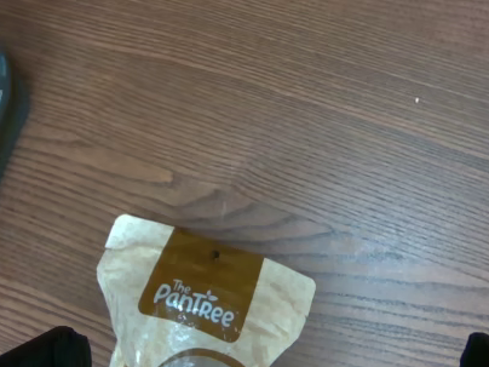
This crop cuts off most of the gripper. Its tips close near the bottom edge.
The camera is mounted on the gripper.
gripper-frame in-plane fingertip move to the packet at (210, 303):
3.9 cm left, then 9.2 cm down.
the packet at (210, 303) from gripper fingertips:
16.4 cm.
